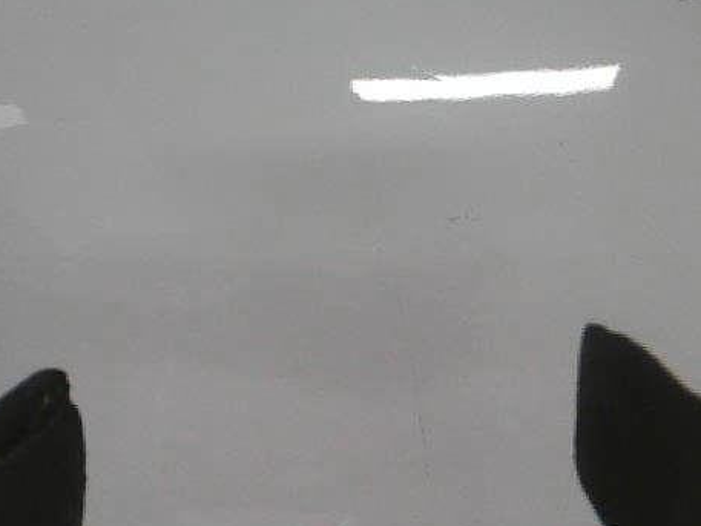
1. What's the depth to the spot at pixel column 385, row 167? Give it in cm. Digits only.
33.8
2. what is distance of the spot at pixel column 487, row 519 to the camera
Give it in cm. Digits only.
36.5
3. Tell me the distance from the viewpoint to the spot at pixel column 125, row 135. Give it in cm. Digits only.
34.6
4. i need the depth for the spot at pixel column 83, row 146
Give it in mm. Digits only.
349
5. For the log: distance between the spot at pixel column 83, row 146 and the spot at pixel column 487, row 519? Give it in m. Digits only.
0.256
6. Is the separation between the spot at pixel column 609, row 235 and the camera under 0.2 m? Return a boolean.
False
